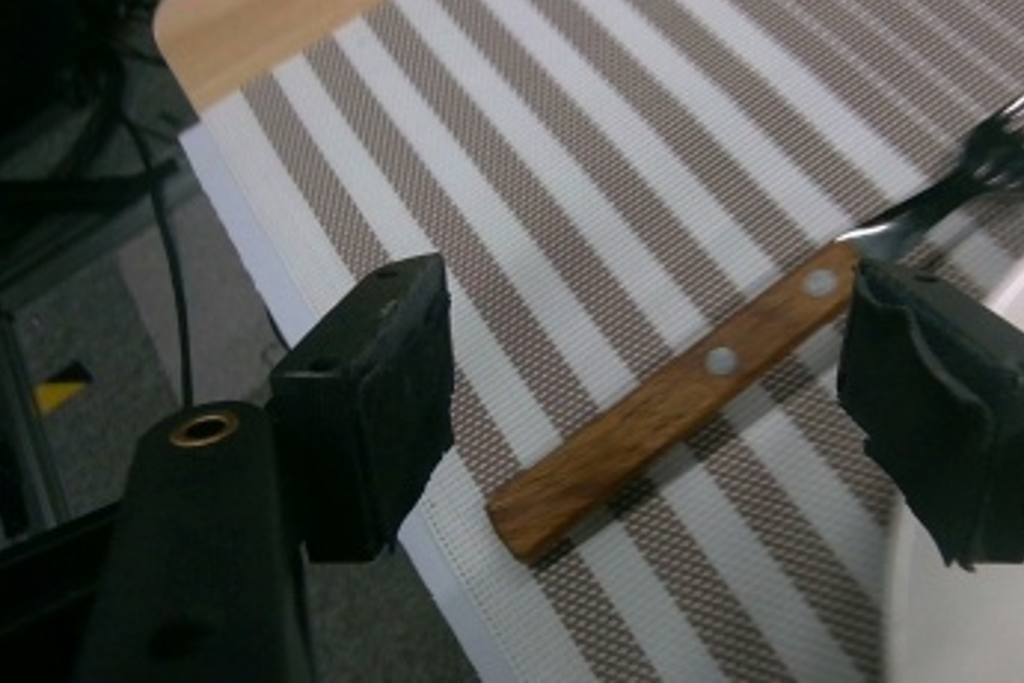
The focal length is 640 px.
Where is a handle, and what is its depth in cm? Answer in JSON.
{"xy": [606, 452], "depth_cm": 14.6}
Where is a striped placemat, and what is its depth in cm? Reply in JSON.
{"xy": [615, 132], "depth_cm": 18.5}
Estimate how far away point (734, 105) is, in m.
0.18
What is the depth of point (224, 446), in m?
0.07
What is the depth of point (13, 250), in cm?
108.3
